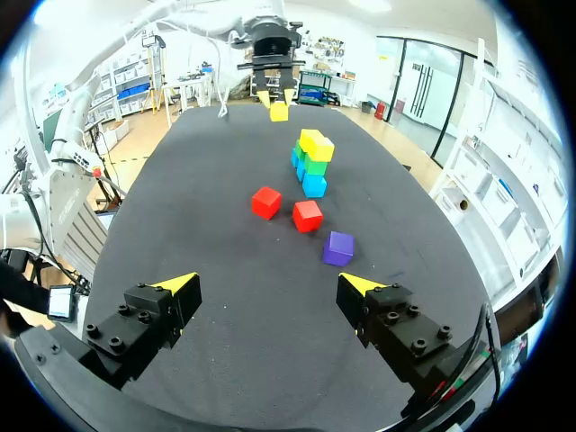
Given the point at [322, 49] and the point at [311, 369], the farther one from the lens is the point at [322, 49].
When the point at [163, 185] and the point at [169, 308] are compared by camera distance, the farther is the point at [163, 185].
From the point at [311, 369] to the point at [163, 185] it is 357 mm.
